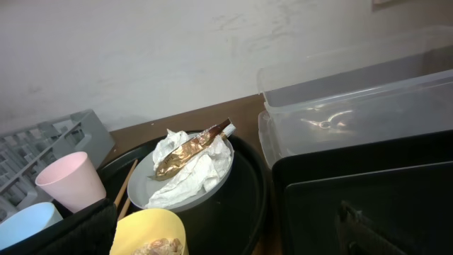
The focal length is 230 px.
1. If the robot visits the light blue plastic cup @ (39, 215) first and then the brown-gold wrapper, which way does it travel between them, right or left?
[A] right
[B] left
A
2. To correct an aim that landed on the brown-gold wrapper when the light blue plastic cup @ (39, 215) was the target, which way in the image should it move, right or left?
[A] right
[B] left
B
